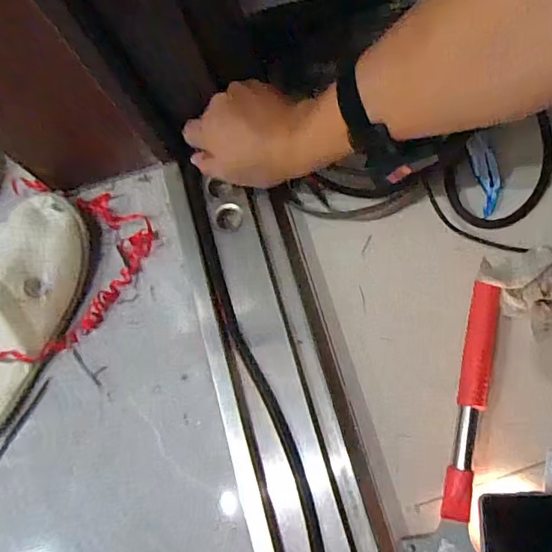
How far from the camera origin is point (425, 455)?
0.463 metres

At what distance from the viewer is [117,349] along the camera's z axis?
1.775ft

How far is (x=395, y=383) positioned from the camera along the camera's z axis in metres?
0.491

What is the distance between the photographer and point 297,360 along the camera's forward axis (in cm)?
48.9

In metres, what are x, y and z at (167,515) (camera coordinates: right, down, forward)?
(-0.100, 0.231, 0.481)

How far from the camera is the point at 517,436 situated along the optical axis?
45.5 cm

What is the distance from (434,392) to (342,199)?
232 millimetres

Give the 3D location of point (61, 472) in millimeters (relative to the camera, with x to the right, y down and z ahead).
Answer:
(-207, 196, 514)

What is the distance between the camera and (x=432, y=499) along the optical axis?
450 millimetres

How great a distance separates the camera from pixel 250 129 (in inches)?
17.83

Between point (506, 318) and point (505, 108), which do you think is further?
point (506, 318)

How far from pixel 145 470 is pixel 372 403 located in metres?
0.235

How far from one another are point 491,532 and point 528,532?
35mm

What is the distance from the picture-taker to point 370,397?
0.487 meters

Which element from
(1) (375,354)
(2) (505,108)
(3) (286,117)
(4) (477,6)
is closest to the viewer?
(4) (477,6)

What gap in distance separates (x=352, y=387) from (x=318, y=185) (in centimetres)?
22.3

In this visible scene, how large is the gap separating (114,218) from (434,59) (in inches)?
15.52

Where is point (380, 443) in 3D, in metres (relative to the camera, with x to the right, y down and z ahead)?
(0.106, 0.168, 0.470)

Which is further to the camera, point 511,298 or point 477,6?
point 511,298

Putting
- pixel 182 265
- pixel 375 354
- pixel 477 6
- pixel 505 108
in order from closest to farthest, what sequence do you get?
pixel 477 6, pixel 505 108, pixel 375 354, pixel 182 265

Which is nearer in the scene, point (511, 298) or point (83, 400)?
point (511, 298)

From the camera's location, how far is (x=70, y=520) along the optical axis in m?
0.499

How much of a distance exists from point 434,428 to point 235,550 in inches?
8.83
